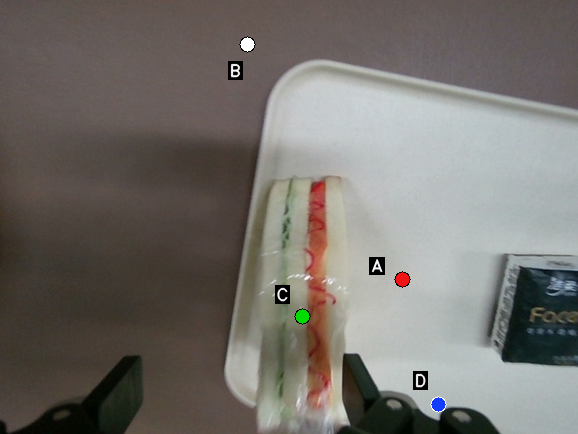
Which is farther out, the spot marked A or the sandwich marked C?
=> the spot marked A
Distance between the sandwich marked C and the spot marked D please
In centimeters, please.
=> roughly 18.9 centimeters
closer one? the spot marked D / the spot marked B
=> the spot marked B
